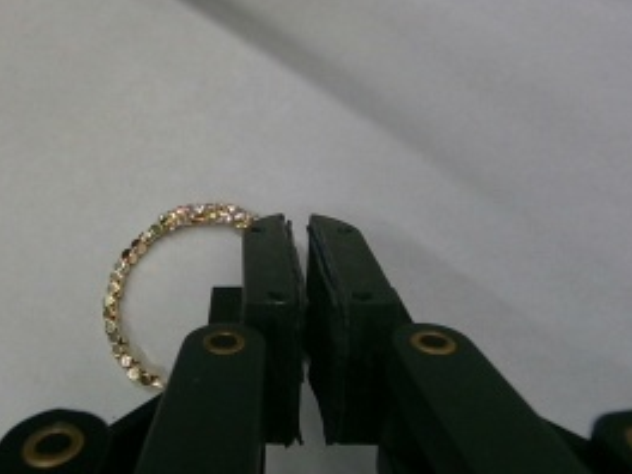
Q1. What is the Euclidean distance between the surface at column 262, row 175 and the surface at column 161, row 113 (centimetres)?
A1. 3.4 cm

Q2. What distance is the surface at column 621, row 147 from the camera at (centimetres)?
A2. 12.9 cm

Q3. Identify whichever of the surface at column 161, row 113 and the surface at column 99, row 412 lies farther from the camera.
A3. the surface at column 161, row 113

Q4. Camera-to-surface at column 262, row 175 range (centimetres)?
A4. 12.7 cm

